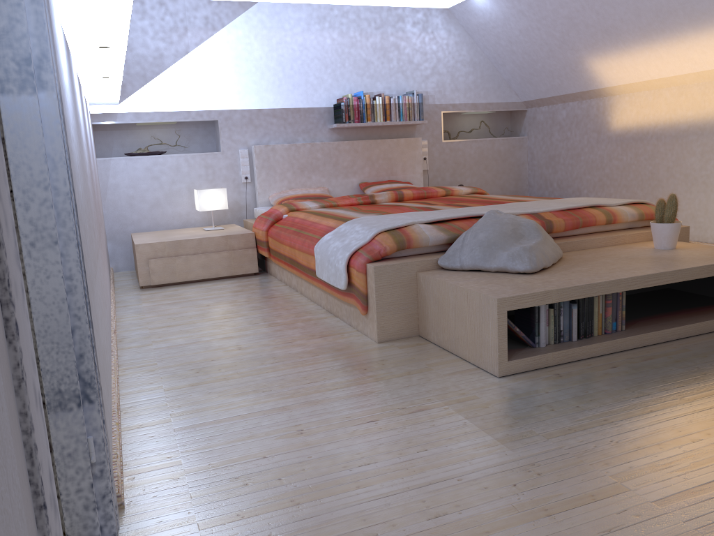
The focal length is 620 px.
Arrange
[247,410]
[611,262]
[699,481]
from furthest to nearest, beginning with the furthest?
1. [611,262]
2. [247,410]
3. [699,481]

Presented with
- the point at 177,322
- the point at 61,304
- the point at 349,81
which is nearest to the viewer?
the point at 61,304

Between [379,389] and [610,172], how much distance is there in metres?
4.12

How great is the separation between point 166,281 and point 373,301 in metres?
2.19

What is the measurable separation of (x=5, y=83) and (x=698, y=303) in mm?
2961

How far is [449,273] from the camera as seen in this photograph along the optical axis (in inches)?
109

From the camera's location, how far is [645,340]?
2561 millimetres

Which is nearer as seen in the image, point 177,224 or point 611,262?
point 611,262

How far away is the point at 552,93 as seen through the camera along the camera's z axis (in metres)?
5.97

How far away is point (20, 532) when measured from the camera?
428mm

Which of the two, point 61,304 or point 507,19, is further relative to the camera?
point 507,19

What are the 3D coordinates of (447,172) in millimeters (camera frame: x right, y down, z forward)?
(912, -969, 6247)

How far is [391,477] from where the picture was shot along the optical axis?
1.65 m

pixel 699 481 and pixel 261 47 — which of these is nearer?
pixel 699 481

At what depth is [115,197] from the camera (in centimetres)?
514

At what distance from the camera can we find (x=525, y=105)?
6458 mm

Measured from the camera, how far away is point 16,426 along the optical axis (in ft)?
1.51

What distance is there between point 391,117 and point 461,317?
358 centimetres

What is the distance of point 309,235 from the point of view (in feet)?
12.0

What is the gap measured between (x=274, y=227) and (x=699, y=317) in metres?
2.71

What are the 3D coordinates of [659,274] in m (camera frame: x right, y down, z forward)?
(1.24, 0.03, 2.54)

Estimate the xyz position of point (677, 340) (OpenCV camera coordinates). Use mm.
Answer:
(1356, 308, 2617)

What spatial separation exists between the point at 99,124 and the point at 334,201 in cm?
218
